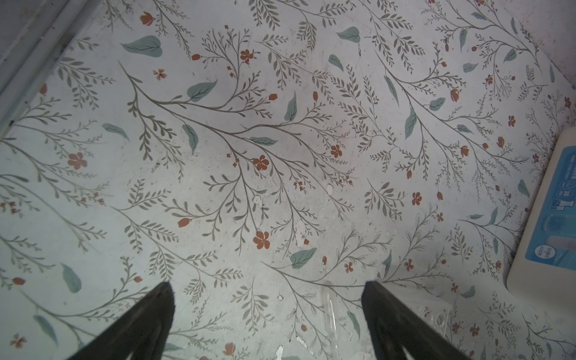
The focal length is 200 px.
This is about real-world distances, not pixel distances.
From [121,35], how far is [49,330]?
0.818 feet

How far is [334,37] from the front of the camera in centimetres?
23.8

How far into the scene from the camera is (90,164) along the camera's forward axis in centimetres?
17.8

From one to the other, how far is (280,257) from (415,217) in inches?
7.30

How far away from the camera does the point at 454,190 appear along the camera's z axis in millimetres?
277

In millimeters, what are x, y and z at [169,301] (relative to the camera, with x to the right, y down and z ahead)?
(-43, 49, 85)

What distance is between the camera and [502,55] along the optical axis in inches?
11.98

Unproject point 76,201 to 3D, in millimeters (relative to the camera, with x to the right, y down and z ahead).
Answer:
(-168, 19, 175)

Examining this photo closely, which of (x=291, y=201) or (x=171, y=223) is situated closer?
(x=171, y=223)

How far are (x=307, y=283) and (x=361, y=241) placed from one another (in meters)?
0.08

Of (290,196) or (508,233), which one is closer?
(290,196)

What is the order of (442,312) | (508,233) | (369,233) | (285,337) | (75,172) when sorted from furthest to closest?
(508,233)
(442,312)
(369,233)
(285,337)
(75,172)

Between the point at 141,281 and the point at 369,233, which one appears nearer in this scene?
the point at 141,281

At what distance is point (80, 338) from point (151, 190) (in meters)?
0.13

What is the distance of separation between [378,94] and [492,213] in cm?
24.1

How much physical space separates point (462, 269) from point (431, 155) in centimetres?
15.3

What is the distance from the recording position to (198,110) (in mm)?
201

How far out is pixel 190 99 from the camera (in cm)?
19.9

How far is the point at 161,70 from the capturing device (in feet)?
0.64

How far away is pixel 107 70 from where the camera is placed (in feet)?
0.60

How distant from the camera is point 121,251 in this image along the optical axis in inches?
7.17

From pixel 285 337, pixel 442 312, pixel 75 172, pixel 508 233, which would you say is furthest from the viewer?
pixel 508 233

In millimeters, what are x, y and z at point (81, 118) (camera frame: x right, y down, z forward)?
(-166, -49, 177)
